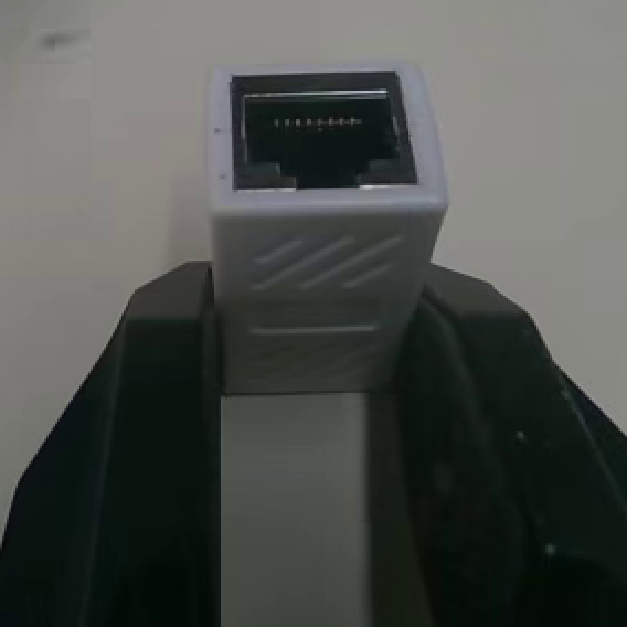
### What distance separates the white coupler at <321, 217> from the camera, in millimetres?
~74 millimetres

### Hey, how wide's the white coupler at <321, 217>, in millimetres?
~20 millimetres

